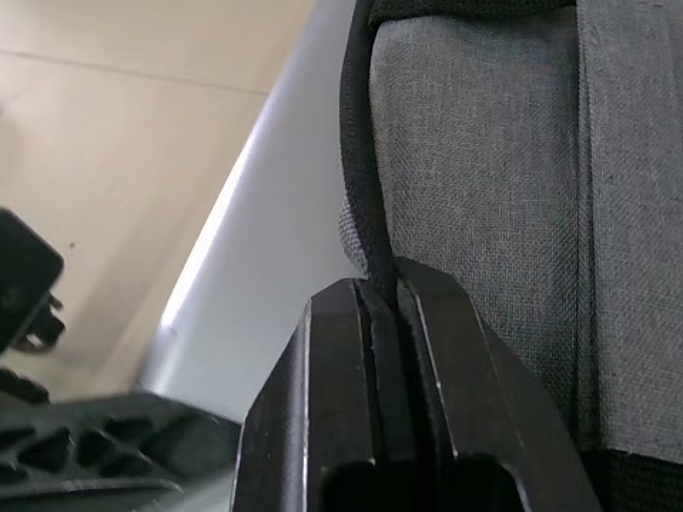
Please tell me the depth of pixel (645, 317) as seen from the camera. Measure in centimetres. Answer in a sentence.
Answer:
It's about 8.9 centimeters away.
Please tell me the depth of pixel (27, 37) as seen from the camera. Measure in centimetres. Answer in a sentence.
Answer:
It's about 40.7 centimeters away.
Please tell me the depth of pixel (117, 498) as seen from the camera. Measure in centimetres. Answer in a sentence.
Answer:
It's about 11.2 centimeters away.
